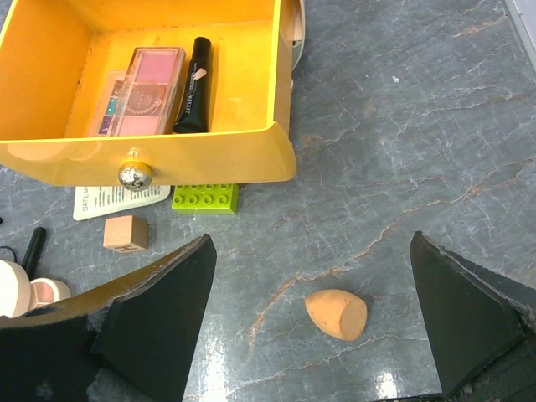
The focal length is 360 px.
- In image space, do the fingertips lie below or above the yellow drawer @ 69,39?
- Below
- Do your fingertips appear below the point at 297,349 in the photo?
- No
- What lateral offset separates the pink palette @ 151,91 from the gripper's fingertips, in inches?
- Left: 5.4 in
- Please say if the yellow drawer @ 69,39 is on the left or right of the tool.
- Left
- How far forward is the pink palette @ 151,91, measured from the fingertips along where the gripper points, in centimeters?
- 18.3 cm
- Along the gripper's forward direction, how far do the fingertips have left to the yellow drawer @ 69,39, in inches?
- 9.4 in
